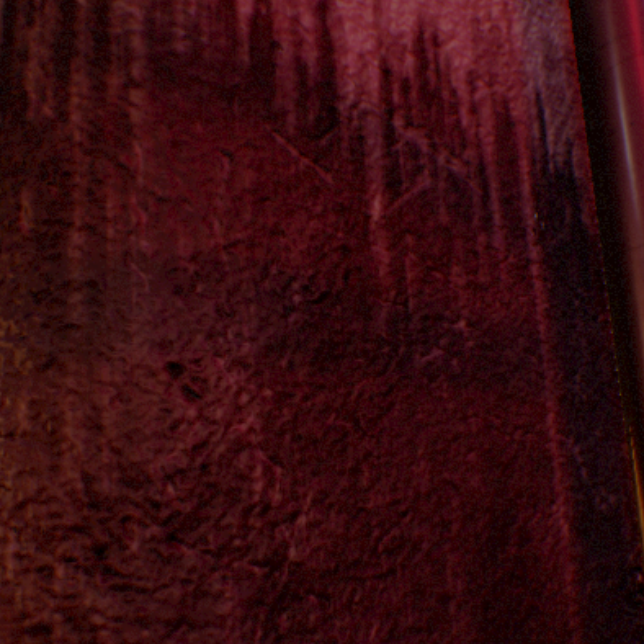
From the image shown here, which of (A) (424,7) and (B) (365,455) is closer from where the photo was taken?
(B) (365,455)

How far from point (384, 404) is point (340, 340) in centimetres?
18

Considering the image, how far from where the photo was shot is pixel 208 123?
1.15 metres

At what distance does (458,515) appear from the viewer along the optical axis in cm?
121

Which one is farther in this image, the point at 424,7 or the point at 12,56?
the point at 424,7

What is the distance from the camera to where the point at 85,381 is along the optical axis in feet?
3.15

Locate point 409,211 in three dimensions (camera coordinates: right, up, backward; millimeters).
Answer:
(220, 271, -1347)

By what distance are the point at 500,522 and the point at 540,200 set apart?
0.94 meters

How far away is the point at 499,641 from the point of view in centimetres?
118

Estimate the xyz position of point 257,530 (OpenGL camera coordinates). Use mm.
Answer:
(-126, -410, -990)

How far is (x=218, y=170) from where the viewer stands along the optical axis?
3.72ft

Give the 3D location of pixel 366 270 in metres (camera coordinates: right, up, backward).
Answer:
(0.11, 0.12, -1.25)

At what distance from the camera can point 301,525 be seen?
1029mm

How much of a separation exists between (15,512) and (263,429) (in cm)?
47

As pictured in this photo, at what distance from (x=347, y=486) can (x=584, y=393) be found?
825mm

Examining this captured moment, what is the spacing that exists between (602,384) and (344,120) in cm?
105

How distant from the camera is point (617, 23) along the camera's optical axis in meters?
1.50

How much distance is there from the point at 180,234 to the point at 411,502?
0.77m

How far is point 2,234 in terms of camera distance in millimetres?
1028

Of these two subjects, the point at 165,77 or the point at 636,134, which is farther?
the point at 636,134

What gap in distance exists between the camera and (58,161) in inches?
41.6

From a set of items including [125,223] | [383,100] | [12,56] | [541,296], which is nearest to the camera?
[125,223]

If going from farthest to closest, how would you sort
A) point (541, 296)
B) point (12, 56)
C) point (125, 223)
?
point (541, 296) > point (12, 56) > point (125, 223)
